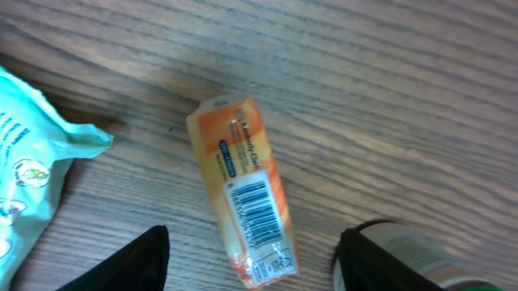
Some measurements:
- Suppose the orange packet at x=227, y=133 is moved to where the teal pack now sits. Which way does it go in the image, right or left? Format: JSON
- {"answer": "left"}
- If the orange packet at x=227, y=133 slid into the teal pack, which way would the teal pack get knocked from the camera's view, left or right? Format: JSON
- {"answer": "left"}
